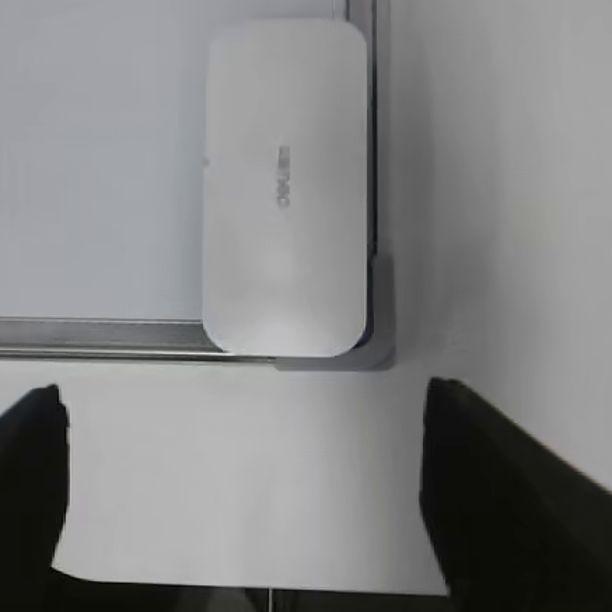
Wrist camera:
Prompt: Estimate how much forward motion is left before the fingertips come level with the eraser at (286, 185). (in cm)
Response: ~17.7 centimeters.

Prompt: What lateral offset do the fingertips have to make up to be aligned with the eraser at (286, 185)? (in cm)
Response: Right 2.2 centimeters.

